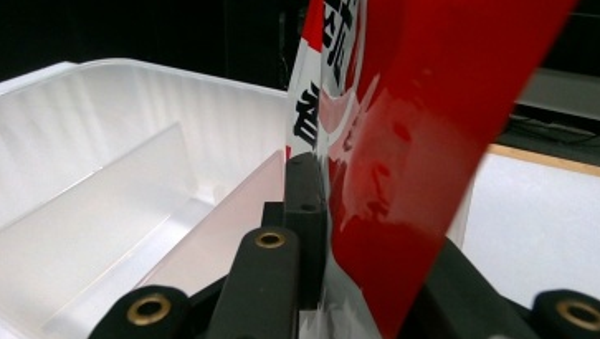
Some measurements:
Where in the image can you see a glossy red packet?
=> (409, 139)
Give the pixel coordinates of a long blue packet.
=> long blue packet not visible
